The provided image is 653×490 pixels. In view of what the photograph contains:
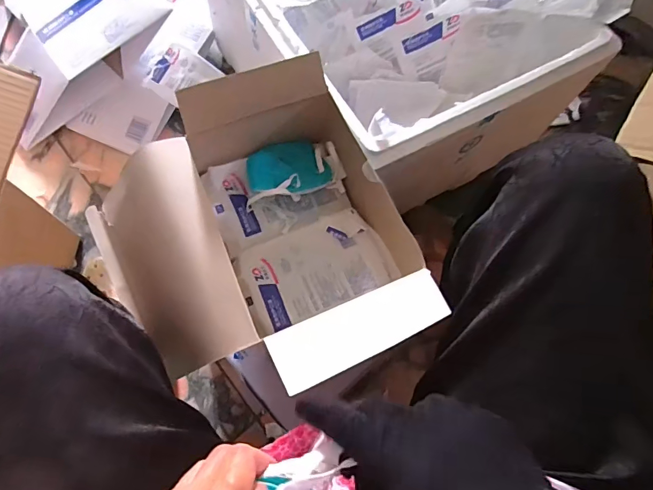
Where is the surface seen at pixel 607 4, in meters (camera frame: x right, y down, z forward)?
(0.395, -0.343, 0.640)

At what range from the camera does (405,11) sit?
63.1cm

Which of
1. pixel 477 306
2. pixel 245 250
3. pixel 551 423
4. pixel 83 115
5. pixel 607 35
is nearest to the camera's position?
pixel 551 423

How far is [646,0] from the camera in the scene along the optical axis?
2.961 feet

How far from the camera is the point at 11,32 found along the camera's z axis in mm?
957

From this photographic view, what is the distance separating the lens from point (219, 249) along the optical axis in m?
0.445

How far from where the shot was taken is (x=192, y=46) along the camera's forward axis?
0.885 meters

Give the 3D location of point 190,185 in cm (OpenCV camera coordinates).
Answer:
(-15.4, -6.7, 46.0)

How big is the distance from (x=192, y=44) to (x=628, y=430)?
94.7 cm

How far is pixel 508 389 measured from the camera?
12.95 inches

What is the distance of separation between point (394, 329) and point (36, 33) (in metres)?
0.939

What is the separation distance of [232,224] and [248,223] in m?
0.021

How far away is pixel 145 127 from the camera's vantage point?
0.862 meters

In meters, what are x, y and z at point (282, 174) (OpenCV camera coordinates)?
(-0.058, -0.090, 0.529)

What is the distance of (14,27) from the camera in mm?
962

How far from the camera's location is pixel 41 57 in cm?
80.3

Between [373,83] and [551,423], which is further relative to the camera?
[373,83]

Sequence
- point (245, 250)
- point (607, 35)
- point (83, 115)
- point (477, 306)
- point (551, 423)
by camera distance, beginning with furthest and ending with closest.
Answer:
point (83, 115)
point (607, 35)
point (245, 250)
point (477, 306)
point (551, 423)

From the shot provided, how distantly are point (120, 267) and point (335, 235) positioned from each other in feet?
0.931

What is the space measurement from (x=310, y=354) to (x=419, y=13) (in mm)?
523

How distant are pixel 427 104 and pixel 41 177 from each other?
78.3cm

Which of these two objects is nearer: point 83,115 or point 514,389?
point 514,389
